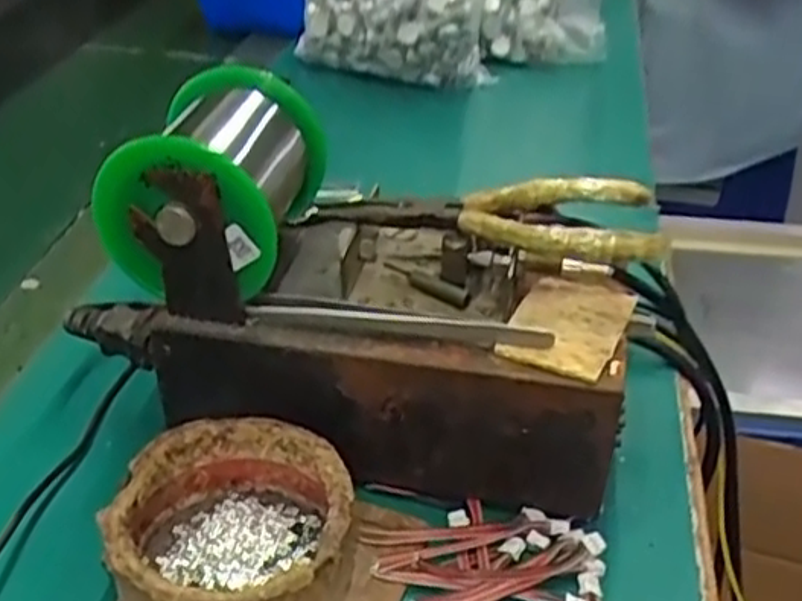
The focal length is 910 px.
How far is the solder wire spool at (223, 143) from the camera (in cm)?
35.5
